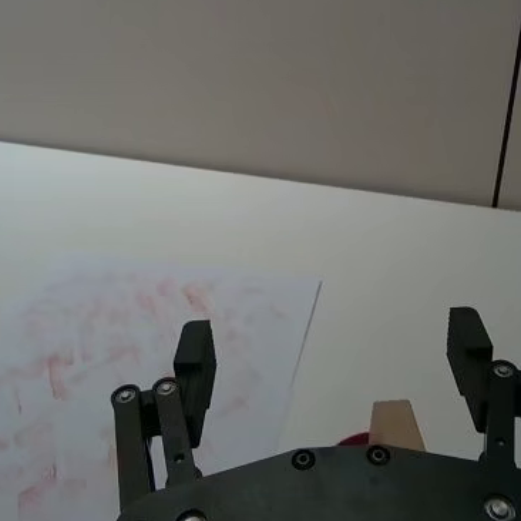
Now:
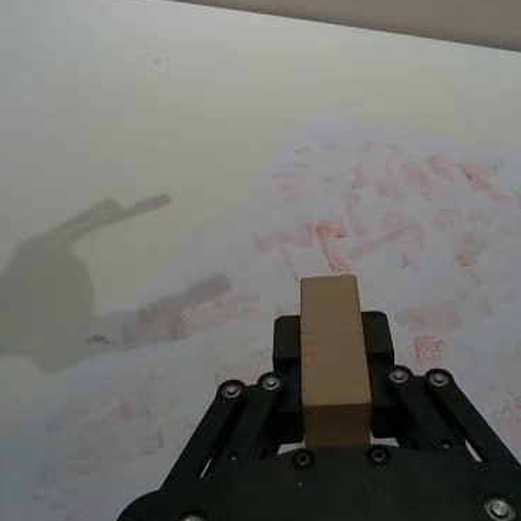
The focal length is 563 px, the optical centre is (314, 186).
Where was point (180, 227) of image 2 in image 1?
out of view
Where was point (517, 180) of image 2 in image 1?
[227, 296]
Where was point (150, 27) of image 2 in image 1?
out of view
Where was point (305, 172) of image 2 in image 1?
[49, 308]
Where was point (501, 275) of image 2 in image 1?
hidden
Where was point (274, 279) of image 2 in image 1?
[0, 413]
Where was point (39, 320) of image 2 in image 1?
out of view
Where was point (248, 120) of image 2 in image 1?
[7, 260]
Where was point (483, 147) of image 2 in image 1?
[207, 269]
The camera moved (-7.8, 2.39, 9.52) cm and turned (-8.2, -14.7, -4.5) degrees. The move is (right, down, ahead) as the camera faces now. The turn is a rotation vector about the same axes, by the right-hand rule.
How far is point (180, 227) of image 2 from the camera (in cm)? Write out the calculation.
Same point in image 1: out of view, so can't triangulate
Estimated depth ≈ 30.5 cm
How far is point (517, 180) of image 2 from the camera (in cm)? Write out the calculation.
Same point in image 1: (227, 296)
Lens distortion: small
Corrected for the turn = (227, 296) rotated by (8.2, 14.7, 4.5) degrees = (368, 212)
Disparity in x = 368 - 517 = -149 px
Pixels from centre = 368 - 314 = 54 px
Depth = (focal length × move right - pixels from centre × move ahead) / disparity = (563 × (-7.8) - 54 × 9.52) / (-149) = (-4391.4 - 514.08) / (-149) = -4905.48 / (-149) = 32.9 cm
